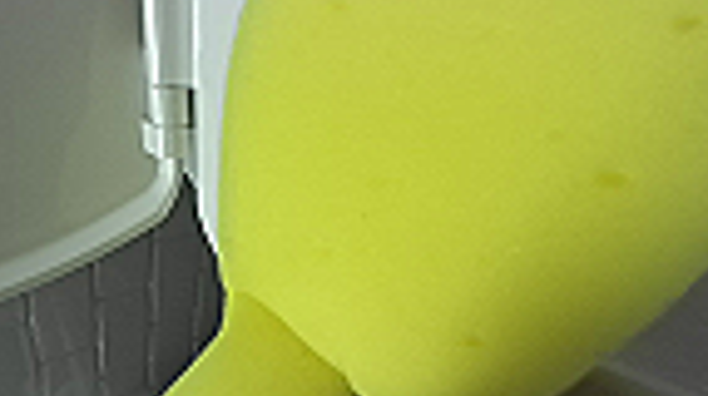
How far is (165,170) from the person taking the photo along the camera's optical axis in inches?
10.03

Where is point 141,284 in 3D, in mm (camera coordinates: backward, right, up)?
(-622, -318, -130)

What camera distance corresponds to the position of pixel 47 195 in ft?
0.740

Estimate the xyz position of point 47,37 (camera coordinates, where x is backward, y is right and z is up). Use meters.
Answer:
(-0.211, -0.156, 0.082)

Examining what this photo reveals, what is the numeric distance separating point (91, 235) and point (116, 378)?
566 mm

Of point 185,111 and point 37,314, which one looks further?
point 37,314

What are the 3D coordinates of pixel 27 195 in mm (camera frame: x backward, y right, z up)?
(-220, -176, 1)

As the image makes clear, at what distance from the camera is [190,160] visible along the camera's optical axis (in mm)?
252

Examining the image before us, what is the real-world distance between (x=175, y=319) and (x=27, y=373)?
0.214 meters

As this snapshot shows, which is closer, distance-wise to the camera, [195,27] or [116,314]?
[195,27]

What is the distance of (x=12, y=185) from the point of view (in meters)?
0.216

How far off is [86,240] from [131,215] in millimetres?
27

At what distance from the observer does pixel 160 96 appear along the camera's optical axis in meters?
0.234

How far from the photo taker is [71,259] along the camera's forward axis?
0.230 m

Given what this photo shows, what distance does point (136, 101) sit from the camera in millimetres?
241

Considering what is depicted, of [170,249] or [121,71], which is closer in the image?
[121,71]

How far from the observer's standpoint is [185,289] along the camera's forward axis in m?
0.691

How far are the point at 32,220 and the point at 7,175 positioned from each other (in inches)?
1.04

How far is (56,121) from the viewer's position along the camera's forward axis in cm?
22.2

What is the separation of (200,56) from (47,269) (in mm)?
143

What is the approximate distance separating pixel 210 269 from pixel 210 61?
55.3cm
